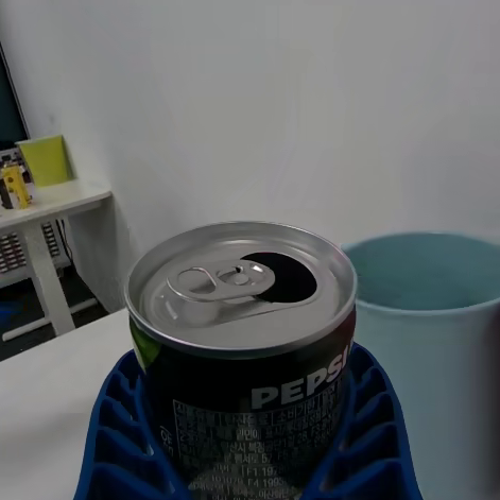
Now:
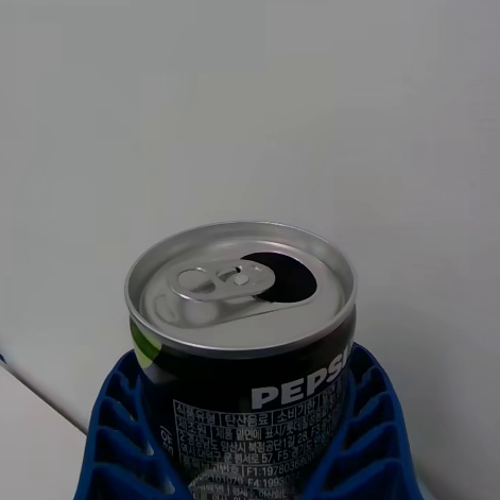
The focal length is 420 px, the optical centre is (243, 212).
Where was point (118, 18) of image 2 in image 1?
[346, 26]
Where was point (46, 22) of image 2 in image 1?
[299, 33]
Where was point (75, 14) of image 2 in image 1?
[320, 27]
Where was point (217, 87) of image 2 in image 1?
[399, 54]
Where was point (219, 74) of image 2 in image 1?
[400, 48]
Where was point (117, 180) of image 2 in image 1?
[332, 117]
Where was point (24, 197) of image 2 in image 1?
[262, 142]
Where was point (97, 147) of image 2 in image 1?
[322, 99]
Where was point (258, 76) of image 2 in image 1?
[421, 46]
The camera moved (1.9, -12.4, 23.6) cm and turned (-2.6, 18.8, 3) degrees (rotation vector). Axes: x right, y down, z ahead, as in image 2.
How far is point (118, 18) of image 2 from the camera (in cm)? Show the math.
In image 1: (346, 26)
Lens distortion: small
Corrected for the turn = (346, 26) rotated by (2.6, -18.8, -3) degrees = (196, 5)
Disparity in x = 196 - 118 = 78 px
Pixels from centre = 196 - 243 = -47 px
Depth = (focal length * move right - pixels from centre * move ahead) / disparity = (420 * 1.9 - (-47) * 23.6) / 78 = (798 - (-1109.2)) / 78 = 1907.2 / 78 = 24.5 cm
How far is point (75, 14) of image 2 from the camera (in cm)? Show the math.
In image 1: (320, 27)
Lens distortion: small
Corrected for the turn = (320, 27) rotated by (2.6, -18.8, -3) degrees = (171, 4)
Disparity in x = 171 - 75 = 96 px
Pixels from centre = 171 - 243 = -72 px
Depth = (focal length * move right - pixels from centre * move ahead) / disparity = (420 * 1.9 - (-72) * 23.6) / 96 = (798 - (-1699.2)) / 96 = 2497.2 / 96 = 26.0 cm
